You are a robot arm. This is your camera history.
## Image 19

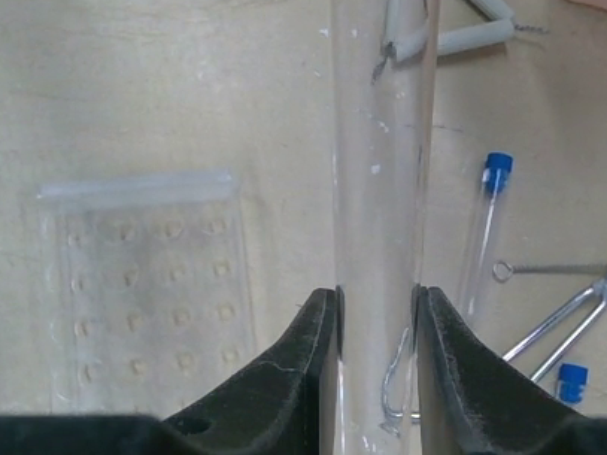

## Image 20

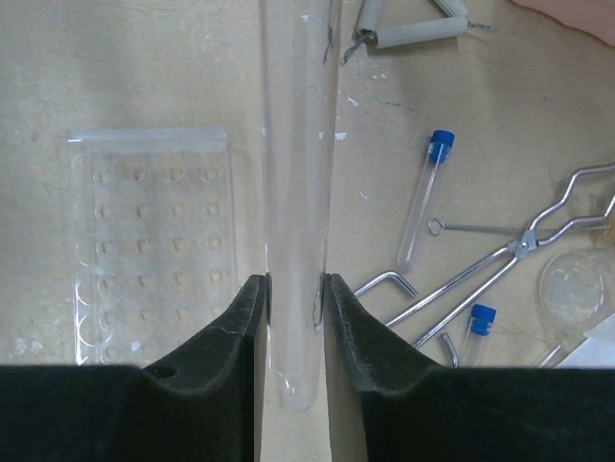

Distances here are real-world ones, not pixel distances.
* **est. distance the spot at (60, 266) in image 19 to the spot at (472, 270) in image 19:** 0.185 metres
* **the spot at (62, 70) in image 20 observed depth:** 0.246 metres
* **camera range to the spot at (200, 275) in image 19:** 0.296 metres
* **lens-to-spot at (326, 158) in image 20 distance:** 0.268 metres
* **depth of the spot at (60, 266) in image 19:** 0.293 metres
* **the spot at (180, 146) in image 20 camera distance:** 0.255 metres
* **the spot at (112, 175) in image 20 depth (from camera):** 0.249 metres
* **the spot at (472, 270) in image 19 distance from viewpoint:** 0.304 metres
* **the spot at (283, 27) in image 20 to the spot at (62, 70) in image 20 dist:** 0.124 metres
